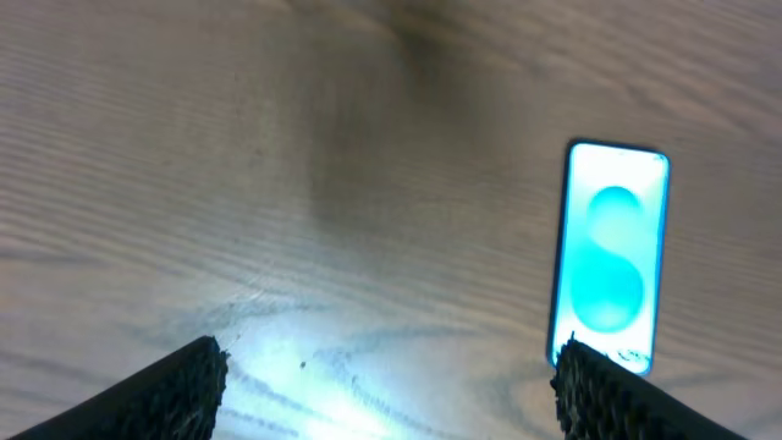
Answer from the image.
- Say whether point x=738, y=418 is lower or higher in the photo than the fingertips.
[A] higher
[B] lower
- B
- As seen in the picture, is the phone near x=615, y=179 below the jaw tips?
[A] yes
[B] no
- B
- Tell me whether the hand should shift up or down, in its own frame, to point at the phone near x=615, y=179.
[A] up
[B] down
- B
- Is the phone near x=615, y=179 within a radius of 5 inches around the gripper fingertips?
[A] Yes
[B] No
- B
